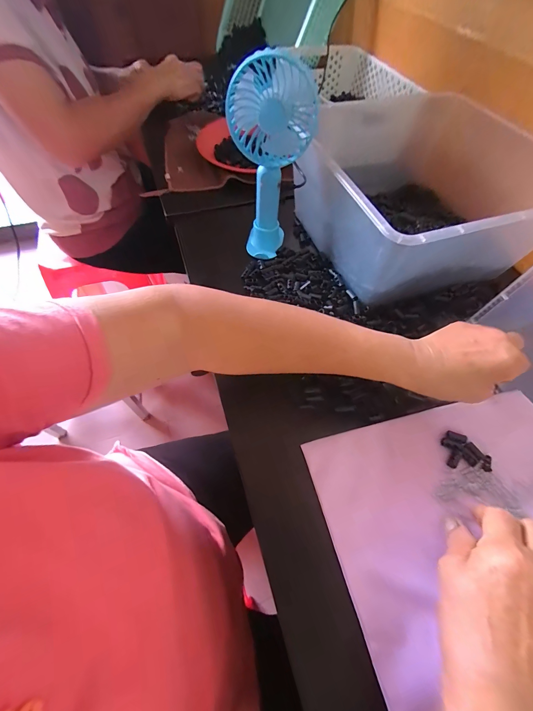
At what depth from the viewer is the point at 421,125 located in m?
0.547

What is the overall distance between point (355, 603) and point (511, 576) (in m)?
0.121

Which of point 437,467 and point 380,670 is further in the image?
point 437,467

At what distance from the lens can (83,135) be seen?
1.848 ft

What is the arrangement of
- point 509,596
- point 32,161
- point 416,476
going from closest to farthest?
point 509,596, point 416,476, point 32,161

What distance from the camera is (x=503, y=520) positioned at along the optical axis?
223 mm

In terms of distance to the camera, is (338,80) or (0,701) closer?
(0,701)

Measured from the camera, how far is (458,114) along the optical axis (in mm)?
511

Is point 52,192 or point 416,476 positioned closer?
point 416,476

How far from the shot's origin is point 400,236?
275 millimetres

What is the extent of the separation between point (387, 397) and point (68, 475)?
306 millimetres

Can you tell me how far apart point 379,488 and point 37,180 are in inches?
33.20

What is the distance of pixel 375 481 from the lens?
11.62 inches

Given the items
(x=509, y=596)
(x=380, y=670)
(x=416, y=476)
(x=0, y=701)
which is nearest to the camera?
(x=0, y=701)

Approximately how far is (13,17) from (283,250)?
580mm

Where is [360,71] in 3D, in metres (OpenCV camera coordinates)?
(0.215, -0.647, 0.670)

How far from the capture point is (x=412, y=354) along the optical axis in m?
0.274

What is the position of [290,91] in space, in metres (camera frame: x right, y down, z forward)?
(0.026, -0.283, 0.315)

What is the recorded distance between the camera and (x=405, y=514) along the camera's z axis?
0.908ft

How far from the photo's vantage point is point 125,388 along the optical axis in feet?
0.796

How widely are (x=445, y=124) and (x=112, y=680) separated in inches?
32.26

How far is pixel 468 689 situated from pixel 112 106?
0.841 m

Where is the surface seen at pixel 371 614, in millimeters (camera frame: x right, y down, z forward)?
(85, 210, 239)
